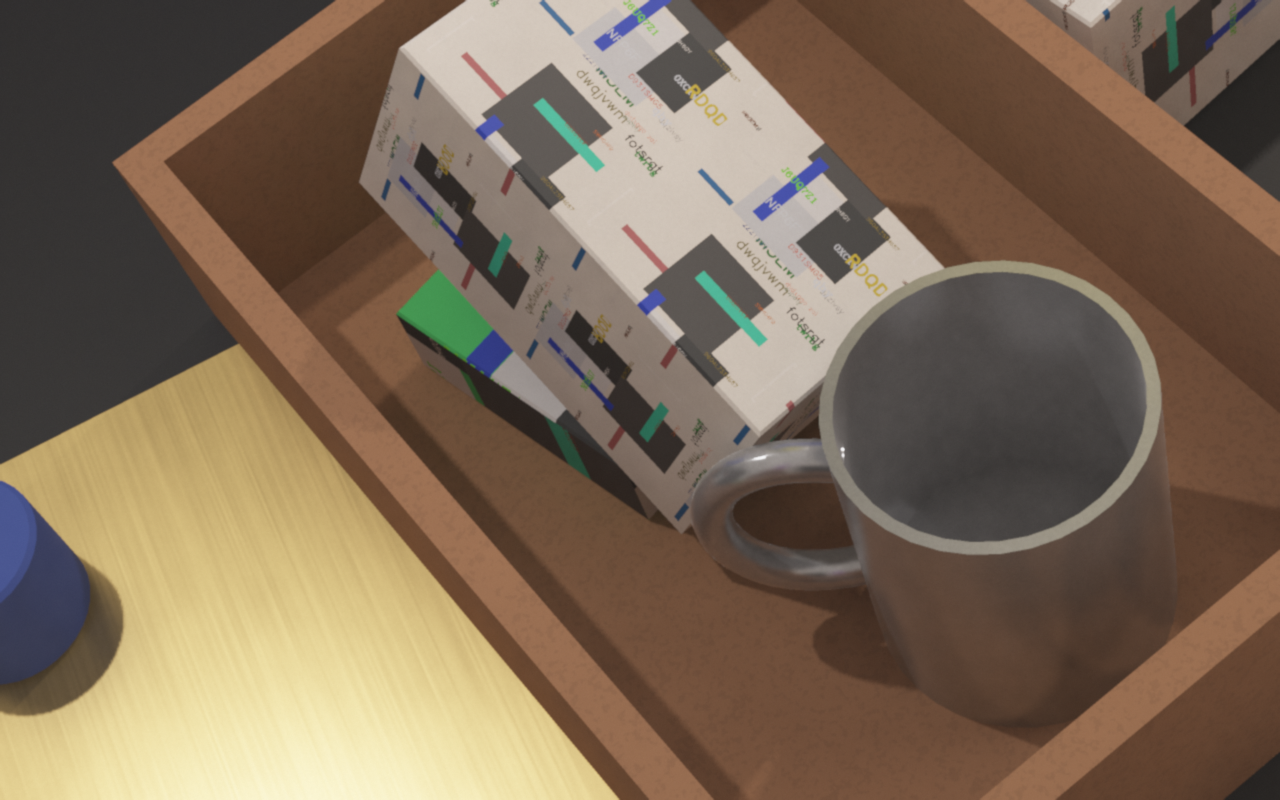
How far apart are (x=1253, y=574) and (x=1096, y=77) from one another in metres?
0.14

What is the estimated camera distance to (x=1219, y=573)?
0.61 meters

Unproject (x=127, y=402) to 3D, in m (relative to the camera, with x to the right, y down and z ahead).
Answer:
(-0.147, 0.001, 0.717)

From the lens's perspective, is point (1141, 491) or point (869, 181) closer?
point (1141, 491)

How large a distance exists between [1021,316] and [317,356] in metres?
0.17

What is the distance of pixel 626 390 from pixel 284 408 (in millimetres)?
141

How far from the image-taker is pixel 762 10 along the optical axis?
735 mm

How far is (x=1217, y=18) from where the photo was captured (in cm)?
66.1

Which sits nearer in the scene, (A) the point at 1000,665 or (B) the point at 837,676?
(A) the point at 1000,665

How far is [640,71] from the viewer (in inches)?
23.23

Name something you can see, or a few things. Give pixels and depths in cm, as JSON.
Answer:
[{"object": "box", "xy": [636, 222], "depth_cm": 57.5}]

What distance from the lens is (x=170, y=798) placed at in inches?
25.49

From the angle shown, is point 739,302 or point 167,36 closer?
point 739,302

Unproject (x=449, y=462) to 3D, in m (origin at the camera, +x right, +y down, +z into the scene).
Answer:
(-0.052, 0.017, 0.678)

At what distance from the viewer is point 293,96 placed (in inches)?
26.54

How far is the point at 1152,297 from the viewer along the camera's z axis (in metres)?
0.65

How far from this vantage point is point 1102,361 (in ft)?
1.88

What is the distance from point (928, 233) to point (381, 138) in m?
0.16
